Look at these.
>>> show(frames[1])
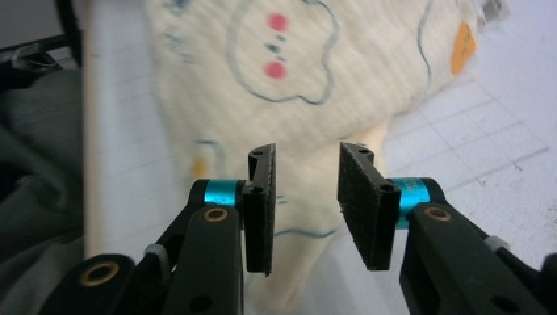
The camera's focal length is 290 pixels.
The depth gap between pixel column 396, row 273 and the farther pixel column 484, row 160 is 2.7 cm.
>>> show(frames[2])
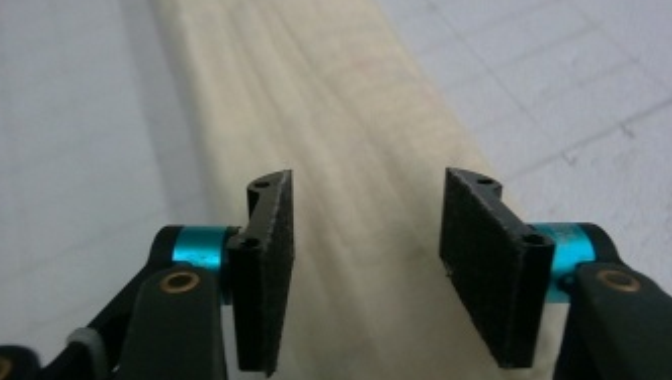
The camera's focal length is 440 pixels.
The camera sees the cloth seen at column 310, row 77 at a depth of 16.0 cm.
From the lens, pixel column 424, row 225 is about 13.1 cm away.
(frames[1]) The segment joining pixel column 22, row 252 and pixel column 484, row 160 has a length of 34.0 cm.
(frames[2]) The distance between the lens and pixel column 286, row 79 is 16.0 cm.
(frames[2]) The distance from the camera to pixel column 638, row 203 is 13.2 cm.
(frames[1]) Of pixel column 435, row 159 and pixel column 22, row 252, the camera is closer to pixel column 435, row 159.
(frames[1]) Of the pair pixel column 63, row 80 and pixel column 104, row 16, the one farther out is pixel column 63, row 80.
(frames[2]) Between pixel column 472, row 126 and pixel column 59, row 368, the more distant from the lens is pixel column 472, row 126.
